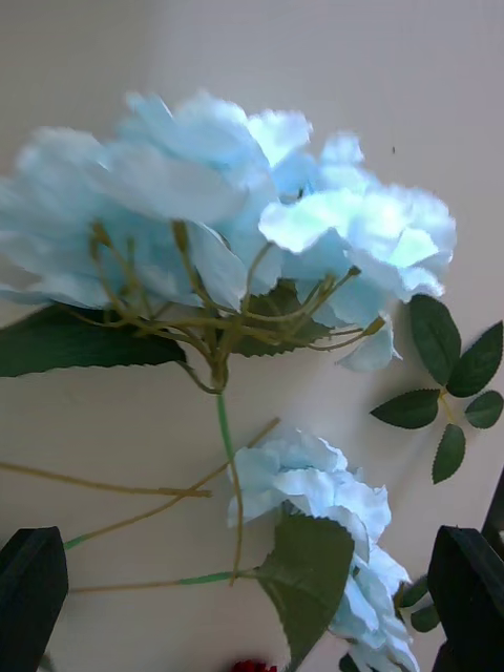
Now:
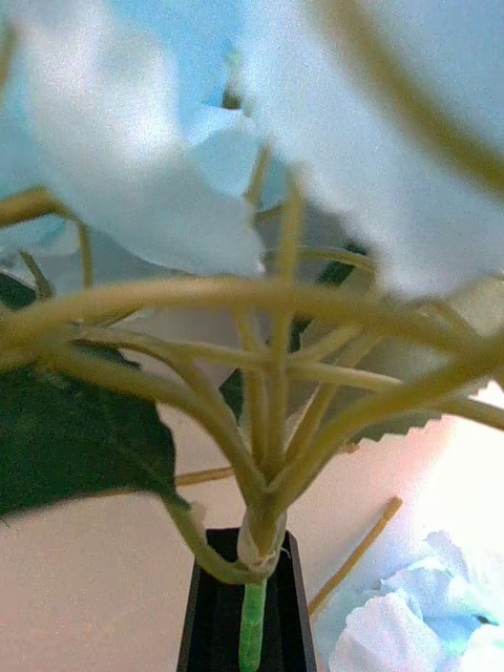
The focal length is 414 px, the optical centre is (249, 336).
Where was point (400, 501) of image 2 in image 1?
[280, 419]
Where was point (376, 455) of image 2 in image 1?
[265, 393]
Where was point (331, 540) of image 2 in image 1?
[239, 435]
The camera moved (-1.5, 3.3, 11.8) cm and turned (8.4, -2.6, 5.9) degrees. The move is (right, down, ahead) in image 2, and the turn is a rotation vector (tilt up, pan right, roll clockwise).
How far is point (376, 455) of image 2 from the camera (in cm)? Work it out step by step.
In image 1: (265, 393)
Lens distortion: small
With the camera's turn undone = (265, 393) rotated by (-8.4, 2.6, -5.9) degrees = (294, 454)
Parallax in x = 294 − 376 = -82 px
Pixels from centre = 294 − 249 = 45 px
Depth = (focal length × move right − pixels from centre × move ahead) / parallax = (414 × (-1.5) − 45 × 11.8) / (-82) = (-621 − 531) / (-82) = -1152 / (-82) = 14.0 cm
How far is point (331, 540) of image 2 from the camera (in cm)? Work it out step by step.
In image 1: (239, 435)
Lens distortion: small
With the camera's turn undone = (239, 435) rotated by (-8.4, 2.6, -5.9) degrees = (272, 502)
Parallax in x = 272 − 331 = -59 px
Pixels from centre = 272 − 249 = 23 px
Depth = (focal length × move right − pixels from centre × move ahead) / parallax = (414 × (-1.5) − 23 × 11.8) / (-59) = (-621 − 271.4) / (-59) = -892.4 / (-59) = 15.1 cm
